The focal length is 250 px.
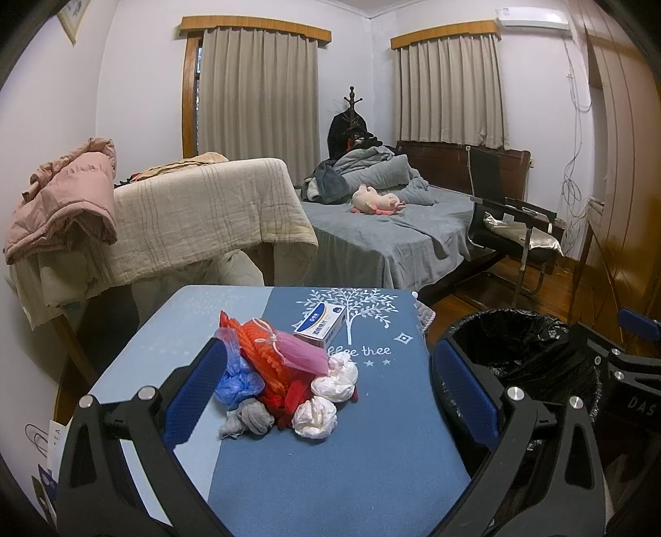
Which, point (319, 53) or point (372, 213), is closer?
point (372, 213)

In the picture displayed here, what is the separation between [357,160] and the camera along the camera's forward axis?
184.2cm

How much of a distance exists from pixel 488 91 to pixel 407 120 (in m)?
1.191

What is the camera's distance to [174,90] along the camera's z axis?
66.33 inches

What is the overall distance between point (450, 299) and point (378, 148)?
119.6 cm

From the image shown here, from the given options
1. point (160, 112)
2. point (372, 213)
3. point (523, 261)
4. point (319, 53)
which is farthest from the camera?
point (319, 53)

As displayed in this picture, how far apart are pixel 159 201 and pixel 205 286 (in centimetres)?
28.1

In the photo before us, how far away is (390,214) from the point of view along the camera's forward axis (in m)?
1.349

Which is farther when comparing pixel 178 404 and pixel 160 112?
pixel 160 112

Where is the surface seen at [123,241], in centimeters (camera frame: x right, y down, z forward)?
(-58.9, -8.4, 53.3)

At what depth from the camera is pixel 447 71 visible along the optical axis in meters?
2.043

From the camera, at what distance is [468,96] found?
1980 millimetres

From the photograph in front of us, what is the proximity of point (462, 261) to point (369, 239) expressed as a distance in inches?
29.15

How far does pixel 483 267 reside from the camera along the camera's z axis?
1720 mm

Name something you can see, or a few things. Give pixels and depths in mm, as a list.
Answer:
- blue tablecloth (331, 467): 223 mm
- small blue-and-white box (320, 324): 417 mm
- pink face mask (302, 355): 279 mm
- black chair (508, 236): 1122 mm
- table (406, 420): 277 mm
- blue plastic bag (238, 384): 279 mm

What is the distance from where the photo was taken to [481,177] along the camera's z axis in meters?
1.247

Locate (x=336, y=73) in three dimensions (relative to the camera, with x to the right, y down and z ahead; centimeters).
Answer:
(4.9, -261.5, 261.1)

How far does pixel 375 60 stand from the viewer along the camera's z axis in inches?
109.11
